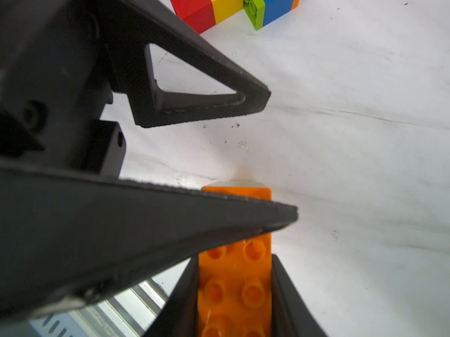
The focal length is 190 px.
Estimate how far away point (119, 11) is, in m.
0.063
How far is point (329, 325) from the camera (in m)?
0.205
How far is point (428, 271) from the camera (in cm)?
20.5
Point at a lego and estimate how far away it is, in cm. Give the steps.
Position in the image: (235, 267)
Opposite edges: (198, 285), (270, 285)
Span in the image = 270 - 198 = 72 px
Real span ~ 2.9 cm
Depth = focal length * real span / span in the image = 190 * 2.9 / 72 = 7.7 cm
